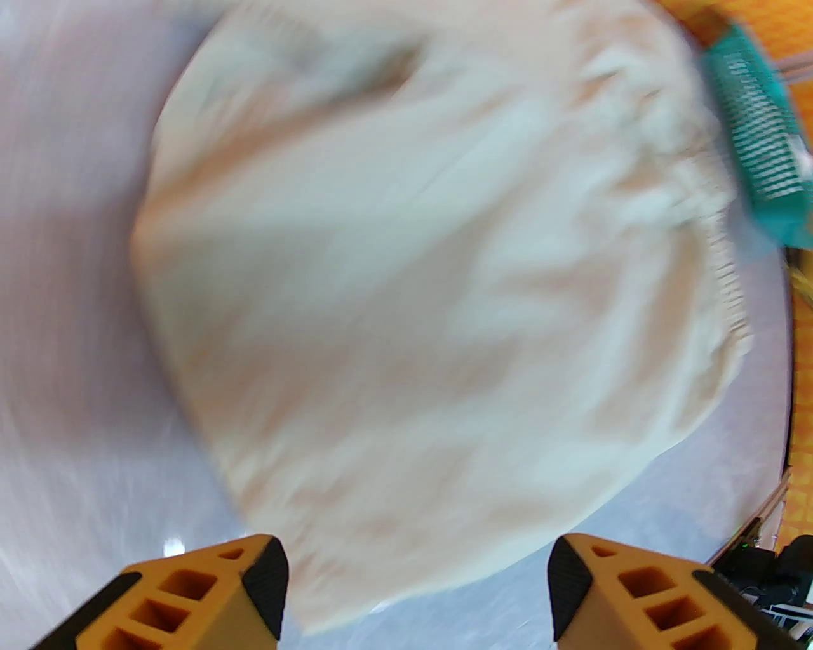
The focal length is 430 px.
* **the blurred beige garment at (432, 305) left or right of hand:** Right.
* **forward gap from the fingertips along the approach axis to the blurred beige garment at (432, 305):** 115 millimeters.
